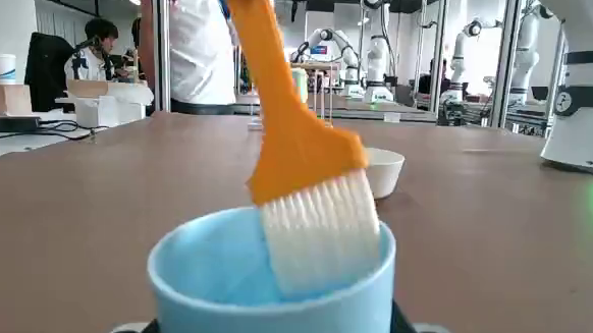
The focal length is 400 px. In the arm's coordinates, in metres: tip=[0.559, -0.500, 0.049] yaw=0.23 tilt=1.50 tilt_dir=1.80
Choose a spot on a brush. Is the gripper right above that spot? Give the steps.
Brush: at (294, 135)
Spot straight below the gripper: (289, 293)
Error right in the picture ≈ 0.002 m
Error up in the picture ≈ -0.027 m (measured parallel to the ground, though from here the point appears above the landing spot)
Picture right, in the arm's axes = (cos(yaw), sin(yaw)) = (cos(0.23), sin(0.23)) = (0.974, 0.228)
Picture up, in the arm's axes = (-sin(yaw), cos(yaw)) = (-0.228, 0.974)
Move = error right * picture right + error up * picture up = 0.002 * (0.974, 0.228) + (-0.027) * (-0.228, 0.974) = (0.008, -0.026) m
New position = tip + move = (0.559, -0.500) + (0.008, -0.026) = (0.567, -0.526) m
Distance to move = sqrt(0.008^2 + (-0.026)^2) = 0.027 m
Lined up (within 0.02 m)? 0.027 >= 0.02, so no
